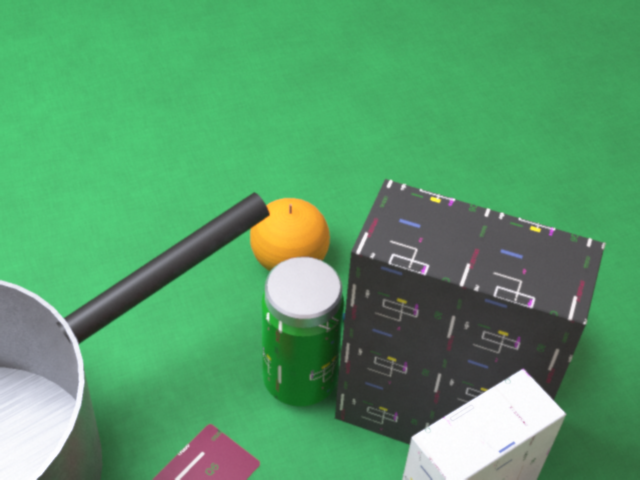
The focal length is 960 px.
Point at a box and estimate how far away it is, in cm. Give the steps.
Pixel: (455, 308)
Opposite edges: (347, 297), (569, 362)
Apparent span = sqrt((569 - 347)^2 + (362 - 297)^2) = 231 px
Actual span: about 14.8 cm
Distance = focal length * actual span / apparent span = 960 * 14.8 / 231 = 61.5 cm
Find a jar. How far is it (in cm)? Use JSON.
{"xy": [301, 331], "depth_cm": 68.5}
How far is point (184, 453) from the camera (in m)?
0.733
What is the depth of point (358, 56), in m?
1.056
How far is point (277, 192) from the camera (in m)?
0.917
